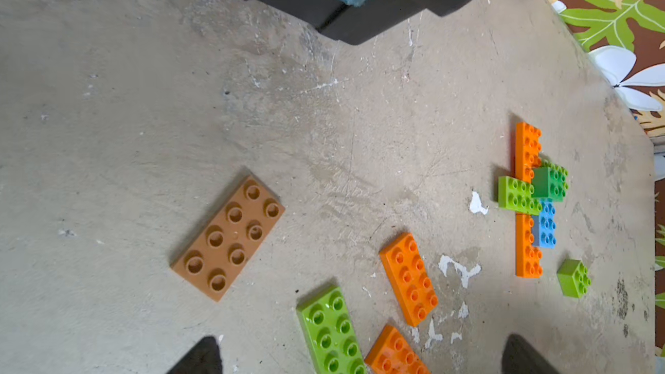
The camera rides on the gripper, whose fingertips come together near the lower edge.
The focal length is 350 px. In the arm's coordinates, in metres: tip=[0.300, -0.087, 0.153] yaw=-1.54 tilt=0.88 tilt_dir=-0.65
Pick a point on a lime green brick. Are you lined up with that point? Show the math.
Lime green brick: pixel (332, 344)
Going straight down, the gripper lands at: (229, 291)
Error right in the image ~ 0.070 m
Error up in the image ~ -0.039 m
Image right, in the arm's axes = (cos(yaw), sin(yaw)) = (cos(-1.54), sin(-1.54)) = (0.031, -1.000)
Image up, in the arm's axes = (-sin(yaw), cos(yaw)) = (1.000, 0.031)
Move = error right * image right + error up * image up = 0.070 * (0.031, -1.000) + (-0.039) * (1.000, 0.031) = (-0.037, -0.071) m
Goal = tip + move = (0.300, -0.087) + (-0.037, -0.071) = (0.263, -0.158) m
Length of the move = sqrt((-0.037)**2 + (-0.071)**2) = 0.080 m
Lined up (within 0.02 m)? 0.080 >= 0.02, so no
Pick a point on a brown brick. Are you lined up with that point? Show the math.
Brown brick: pixel (229, 238)
Going straight down, the gripper lands at: (229, 291)
Error right in the image ~ -0.001 m
Error up in the image ~ 0.027 m
Image right, in the arm's axes = (cos(yaw), sin(yaw)) = (cos(-1.54), sin(-1.54)) = (0.031, -1.000)
Image up, in the arm's axes = (-sin(yaw), cos(yaw)) = (1.000, 0.031)
Move = error right * image right + error up * image up = -0.001 * (0.031, -1.000) + 0.027 * (1.000, 0.031) = (0.027, 0.002) m
Goal = tip + move = (0.300, -0.087) + (0.027, 0.002) = (0.327, -0.085) m
Length of the move = sqrt(0.027**2 + 0.002**2) = 0.027 m
Lined up (within 0.02 m)? 0.027 >= 0.02, so no
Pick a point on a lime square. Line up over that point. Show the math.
Lime square: pixel (574, 277)
Going straight down, the gripper lands at: (229, 291)
Error right in the image ~ 0.407 m
Error up in the image ~ -0.027 m (measured parallel to the ground, though from here the point appears above the landing spot)
Image right, in the arm's axes = (cos(yaw), sin(yaw)) = (cos(-1.54), sin(-1.54)) = (0.031, -1.000)
Image up, in the arm's axes = (-sin(yaw), cos(yaw)) = (1.000, 0.031)
Move = error right * image right + error up * image up = 0.407 * (0.031, -1.000) + (-0.027) * (1.000, 0.031) = (-0.014, -0.408) m
Goal = tip + move = (0.300, -0.087) + (-0.014, -0.408) = (0.286, -0.495) m
Length of the move = sqrt((-0.014)**2 + (-0.408)**2) = 0.408 m
Already lined up (within 0.02 m)? 0.408 >= 0.02, so no
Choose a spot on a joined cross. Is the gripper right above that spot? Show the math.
Joined cross: pixel (530, 200)
Going straight down, the gripper lands at: (229, 291)
Error right in the image ~ 0.308 m
Error up in the image ~ 0.059 m
Image right, in the arm's axes = (cos(yaw), sin(yaw)) = (cos(-1.54), sin(-1.54)) = (0.031, -1.000)
Image up, in the arm's axes = (-sin(yaw), cos(yaw)) = (1.000, 0.031)
Move = error right * image right + error up * image up = 0.308 * (0.031, -1.000) + 0.059 * (1.000, 0.031) = (0.069, -0.306) m
Goal = tip + move = (0.300, -0.087) + (0.069, -0.306) = (0.369, -0.393) m
Length of the move = sqrt(0.069**2 + (-0.306)**2) = 0.314 m
Lined up (within 0.02 m)? 0.314 >= 0.02, so no
